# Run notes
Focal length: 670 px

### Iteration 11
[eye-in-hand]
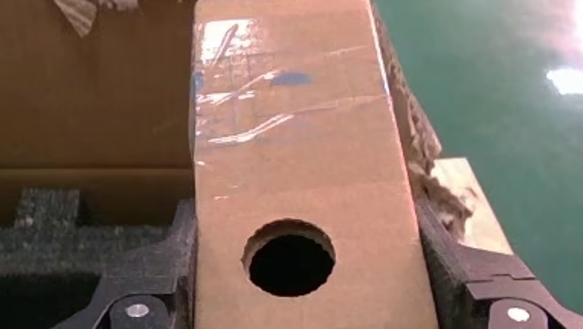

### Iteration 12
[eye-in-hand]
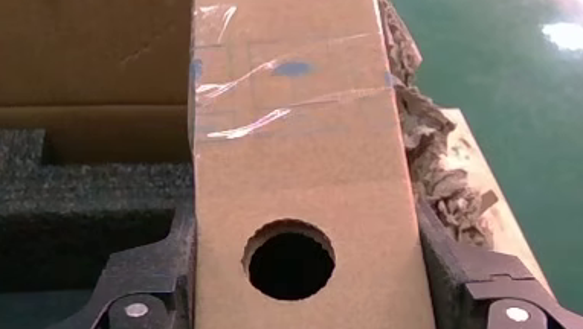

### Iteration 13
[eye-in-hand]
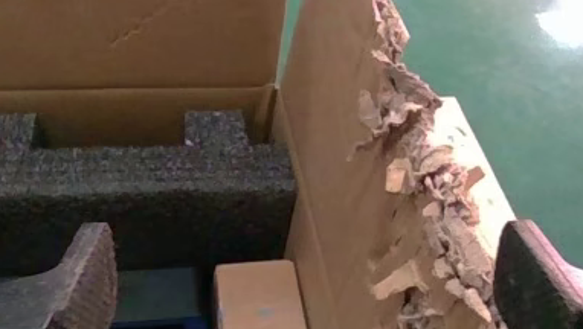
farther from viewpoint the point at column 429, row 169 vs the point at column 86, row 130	the point at column 86, row 130
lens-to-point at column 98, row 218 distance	41.3cm
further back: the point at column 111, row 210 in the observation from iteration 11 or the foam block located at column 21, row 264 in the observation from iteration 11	the point at column 111, row 210 in the observation from iteration 11
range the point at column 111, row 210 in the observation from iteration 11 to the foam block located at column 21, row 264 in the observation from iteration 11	9.9cm
